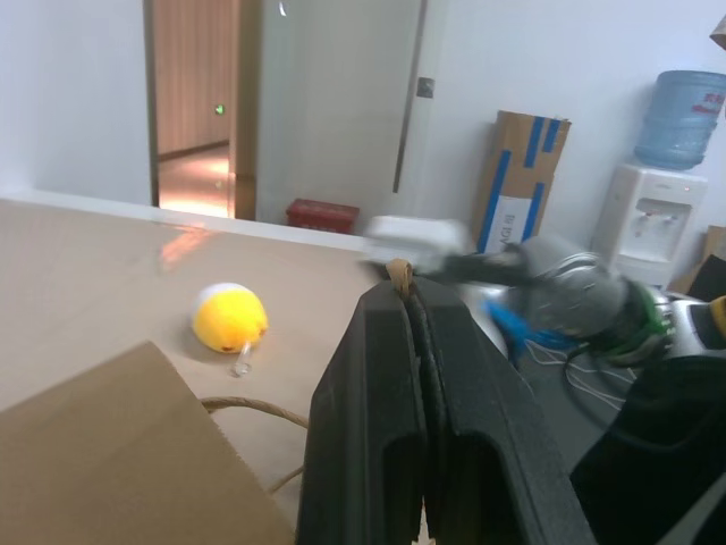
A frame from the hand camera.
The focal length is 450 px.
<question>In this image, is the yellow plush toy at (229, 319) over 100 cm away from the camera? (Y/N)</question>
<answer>N</answer>
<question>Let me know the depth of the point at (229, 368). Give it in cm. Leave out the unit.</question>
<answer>40.7</answer>
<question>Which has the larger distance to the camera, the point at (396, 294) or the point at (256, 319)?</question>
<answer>point at (256, 319)</answer>
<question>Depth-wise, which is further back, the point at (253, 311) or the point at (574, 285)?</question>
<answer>point at (253, 311)</answer>
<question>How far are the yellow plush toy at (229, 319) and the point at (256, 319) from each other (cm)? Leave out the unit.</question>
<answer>2.7</answer>
